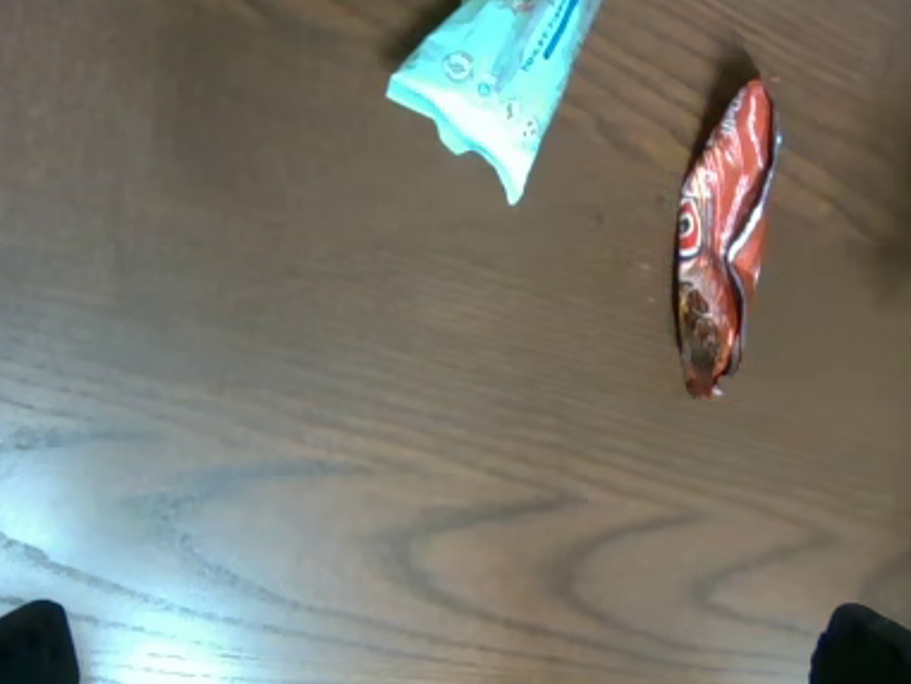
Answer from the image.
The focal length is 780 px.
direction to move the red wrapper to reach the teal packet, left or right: left
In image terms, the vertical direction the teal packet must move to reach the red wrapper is down.
